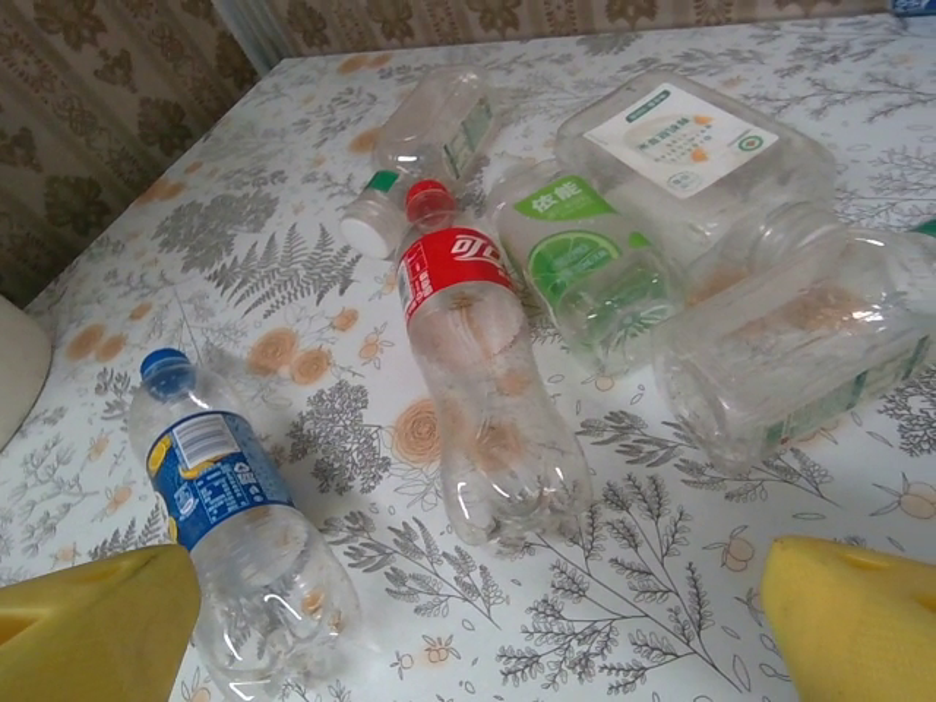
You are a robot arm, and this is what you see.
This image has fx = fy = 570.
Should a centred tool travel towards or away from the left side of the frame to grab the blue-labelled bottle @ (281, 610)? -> towards
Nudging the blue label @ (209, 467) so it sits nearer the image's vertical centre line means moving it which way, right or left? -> right
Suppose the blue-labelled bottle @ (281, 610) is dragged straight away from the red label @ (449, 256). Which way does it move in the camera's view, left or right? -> left
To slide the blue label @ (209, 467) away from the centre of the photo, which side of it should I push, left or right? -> right
